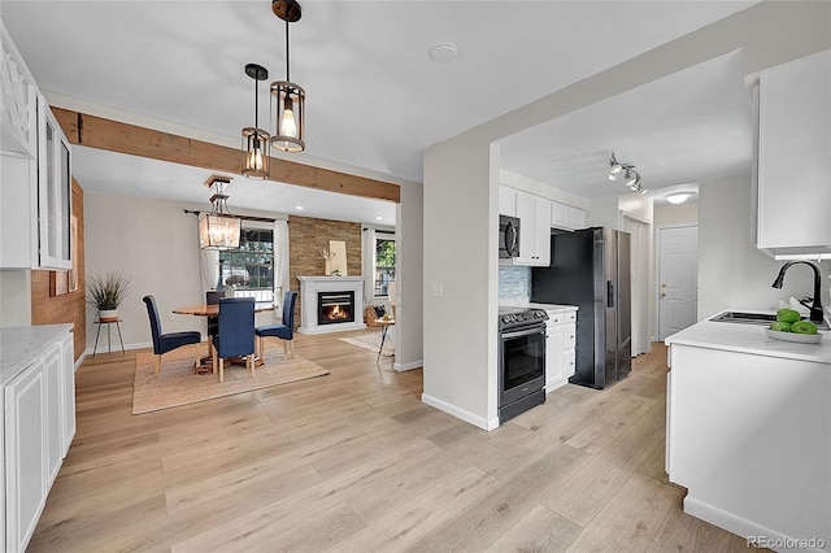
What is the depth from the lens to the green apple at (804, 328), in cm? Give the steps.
Edge pixels: (790, 327), (817, 328)
True size across the view ≈ 13.0 cm
Apparent size = √((817 - 790)² + (328 - 327)²) = 27 px
Focal length ≈ 350 px
Depth = focal length × true size / apparent size = 350 × 13.0 / 27 = 168.5 cm
